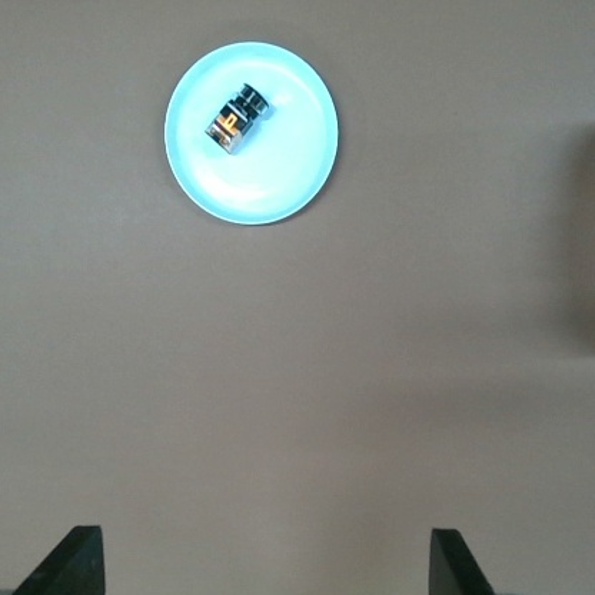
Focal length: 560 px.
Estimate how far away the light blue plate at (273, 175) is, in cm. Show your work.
Physical size ≈ 18.6 cm
Edge pixels: (251, 43), (251, 223)
Apparent size = 223 − 43 = 180 px
Depth = focal length × physical size ÷ apparent size = 560 × 18.6 ÷ 180 = 57.9 cm
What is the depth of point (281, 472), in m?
0.676
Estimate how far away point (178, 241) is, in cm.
63.0
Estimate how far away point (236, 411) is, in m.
0.664
